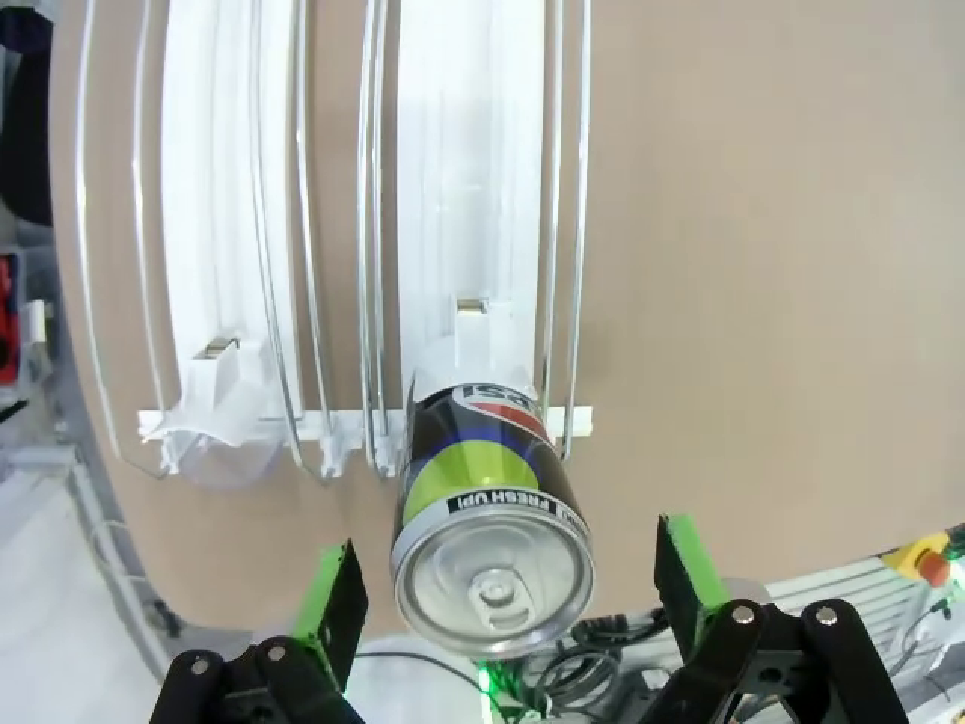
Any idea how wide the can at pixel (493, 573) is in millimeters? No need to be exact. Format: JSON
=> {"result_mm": 49}
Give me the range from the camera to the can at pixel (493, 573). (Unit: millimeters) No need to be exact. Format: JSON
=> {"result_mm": 135}
